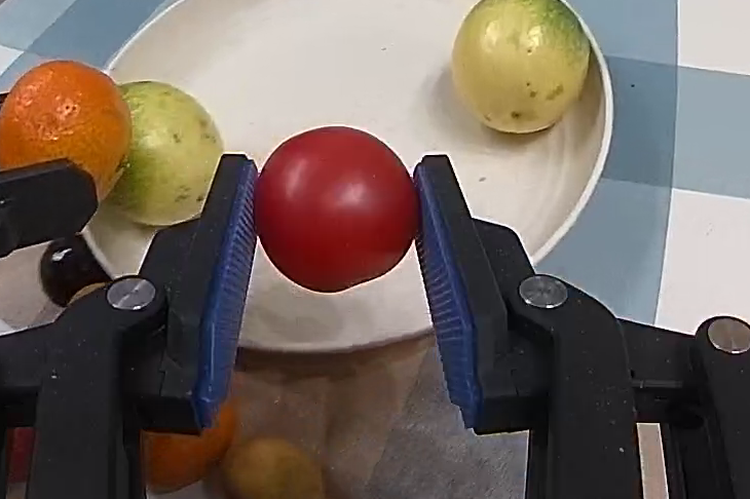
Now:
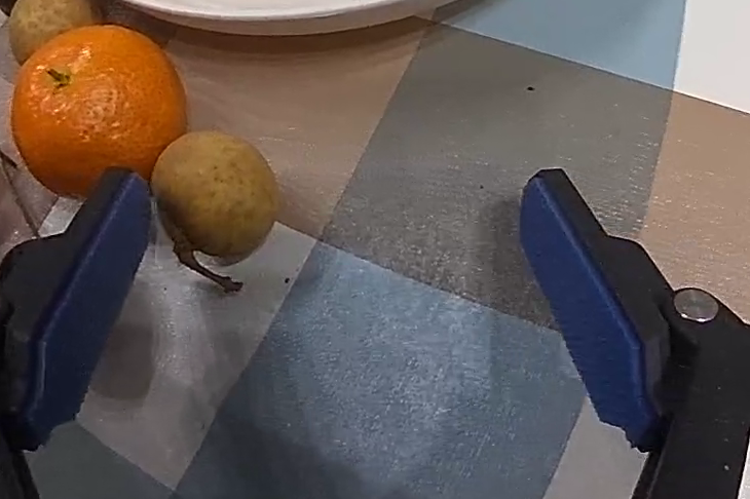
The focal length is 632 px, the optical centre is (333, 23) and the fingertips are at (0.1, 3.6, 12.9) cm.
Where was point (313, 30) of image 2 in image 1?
[343, 351]
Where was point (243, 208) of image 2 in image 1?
[295, 496]
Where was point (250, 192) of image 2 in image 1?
[300, 485]
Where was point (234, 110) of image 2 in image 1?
[283, 418]
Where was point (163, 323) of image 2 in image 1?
out of view
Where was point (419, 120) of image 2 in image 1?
[434, 409]
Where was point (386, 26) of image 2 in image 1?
[403, 340]
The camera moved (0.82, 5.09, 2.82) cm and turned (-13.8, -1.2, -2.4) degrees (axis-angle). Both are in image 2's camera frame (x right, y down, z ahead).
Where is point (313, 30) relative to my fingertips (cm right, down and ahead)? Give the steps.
Match in image 1: (343, 351)
Lens distortion: too large to triangulate
Depth by eye ~ 15.7 cm
Right of the camera = (x - centre x) * depth / focal length = (313 - 333) * 15.7 / 632 = -0.5 cm
Down from the camera = (y - centre y) * depth / focal length = (30 - 23) * 15.7 / 632 = 0.2 cm
Offset = (right, down, depth) - fingertips = (-0.5, 0.2, 15.7) - (0.1, 3.6, 12.9) = (-0.6, -3.4, 2.8) cm
Is that point where the fingertips would close? no
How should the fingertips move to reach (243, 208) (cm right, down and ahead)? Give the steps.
Match in image 1: (295, 496)
Lens distortion: too large to triangulate
Depth by eye ~ 12.8 cm
Right of the camera ~ -1.9 cm
Down from the camera ~ 3.9 cm
Offset = (right, down, depth) - fingertips = (-1.9, 3.9, 12.8) - (0.1, 3.6, 12.9) = (-2.0, 0.3, -0.1) cm
Is that point where the fingertips would close? maybe
